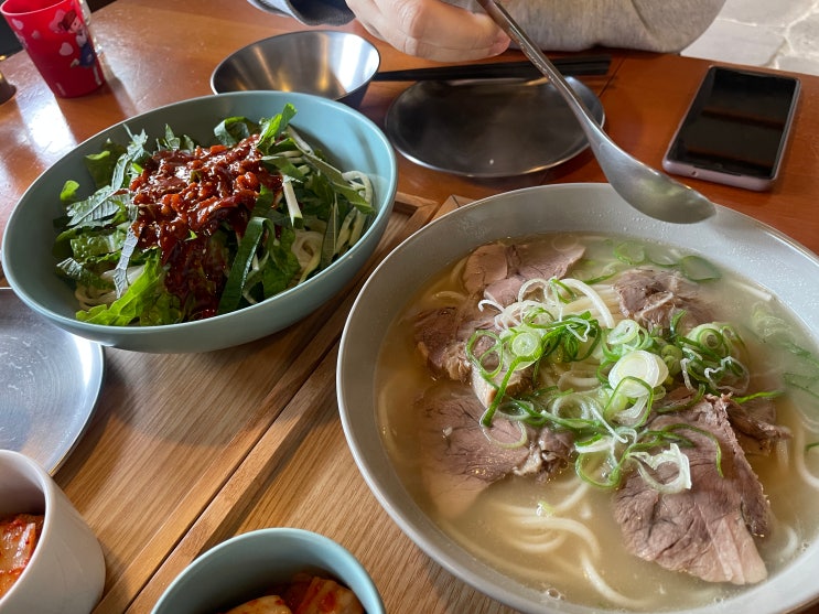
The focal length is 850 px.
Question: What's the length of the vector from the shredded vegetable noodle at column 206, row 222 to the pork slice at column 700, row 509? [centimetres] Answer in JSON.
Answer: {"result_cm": 29.8}

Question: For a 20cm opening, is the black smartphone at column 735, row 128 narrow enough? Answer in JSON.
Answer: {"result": true}

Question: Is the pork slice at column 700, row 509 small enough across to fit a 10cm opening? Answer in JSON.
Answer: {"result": true}

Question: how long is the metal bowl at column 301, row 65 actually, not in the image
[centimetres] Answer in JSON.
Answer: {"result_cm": 12.8}

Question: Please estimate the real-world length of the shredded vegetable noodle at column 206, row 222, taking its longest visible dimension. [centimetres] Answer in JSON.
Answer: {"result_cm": 18.7}

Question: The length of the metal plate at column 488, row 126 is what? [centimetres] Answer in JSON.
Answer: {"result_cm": 15.3}

